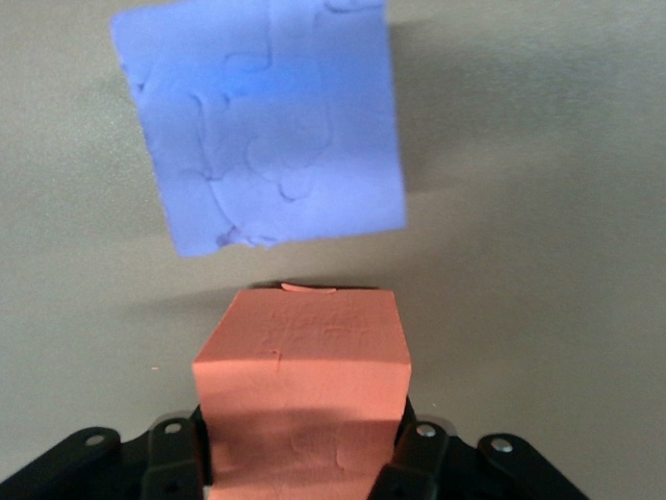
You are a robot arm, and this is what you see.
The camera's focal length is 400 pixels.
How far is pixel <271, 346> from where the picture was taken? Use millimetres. 121 mm.
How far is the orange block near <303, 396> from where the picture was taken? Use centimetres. 11.6 cm.
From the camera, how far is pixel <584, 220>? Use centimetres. 16.3 cm.
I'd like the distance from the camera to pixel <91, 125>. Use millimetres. 151 mm.
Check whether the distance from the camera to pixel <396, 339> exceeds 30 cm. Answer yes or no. No.
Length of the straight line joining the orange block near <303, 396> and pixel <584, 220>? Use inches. 5.2 in.
